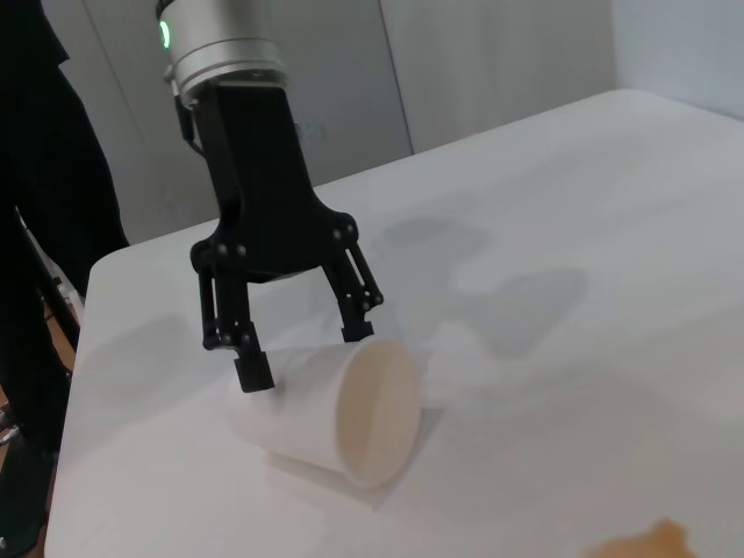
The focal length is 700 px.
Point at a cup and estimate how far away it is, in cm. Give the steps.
Pixel: (350, 412)
Endpoints: (305, 461), (351, 343)
Span in the image = √((351 − 305)² + (461 − 343)²) = 127 px
Actual span ≈ 6.1 cm
Distance = focal length × actual span ÷ span in the image = 700 × 6.1 ÷ 127 = 33.6 cm
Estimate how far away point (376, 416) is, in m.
0.365
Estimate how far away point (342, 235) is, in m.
0.359
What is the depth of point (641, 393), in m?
0.378
